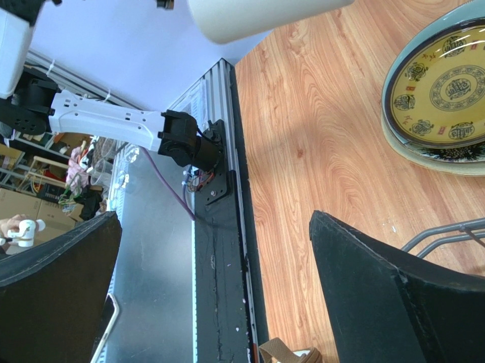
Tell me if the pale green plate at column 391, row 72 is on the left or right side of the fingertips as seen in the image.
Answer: right
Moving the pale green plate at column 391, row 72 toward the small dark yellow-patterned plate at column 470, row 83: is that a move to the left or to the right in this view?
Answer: right
